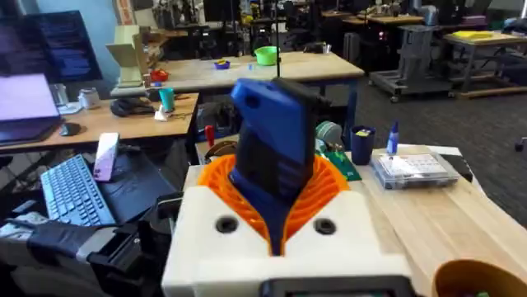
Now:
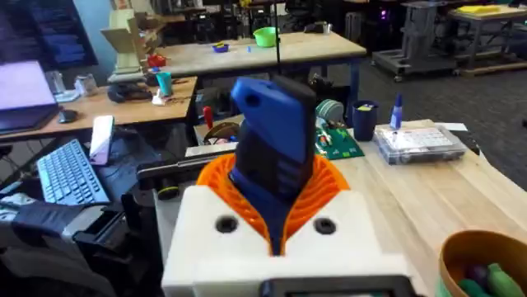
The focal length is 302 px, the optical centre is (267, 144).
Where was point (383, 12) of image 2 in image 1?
[380, 33]
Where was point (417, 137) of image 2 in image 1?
[413, 163]
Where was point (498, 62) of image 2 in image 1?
[492, 85]
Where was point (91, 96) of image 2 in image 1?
[94, 109]
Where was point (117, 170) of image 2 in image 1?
[120, 186]
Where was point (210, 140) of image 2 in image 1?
[211, 158]
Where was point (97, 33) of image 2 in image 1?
[102, 48]
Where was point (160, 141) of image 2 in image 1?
[159, 156]
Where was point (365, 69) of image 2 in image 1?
[362, 89]
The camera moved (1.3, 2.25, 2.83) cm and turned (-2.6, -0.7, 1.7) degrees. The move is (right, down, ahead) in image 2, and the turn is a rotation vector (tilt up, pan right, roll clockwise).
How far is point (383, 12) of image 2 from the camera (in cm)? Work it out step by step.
Same point in image 1: (380, 33)
Lens distortion: small
With the camera's turn undone = (380, 33) rotated by (2.6, 0.7, -1.7) degrees = (383, 13)
Shift in y = 13 - 12 = 1 px, too small to triangulate
Depth ≈ 445.6 cm
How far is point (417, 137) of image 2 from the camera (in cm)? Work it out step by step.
Same point in image 1: (413, 163)
Lens distortion: small
With the camera's turn undone = (413, 163) rotated by (2.6, 0.7, -1.7) degrees = (418, 145)
Shift in y = 145 - 137 = 8 px, too small to triangulate
Depth ≈ 82.3 cm
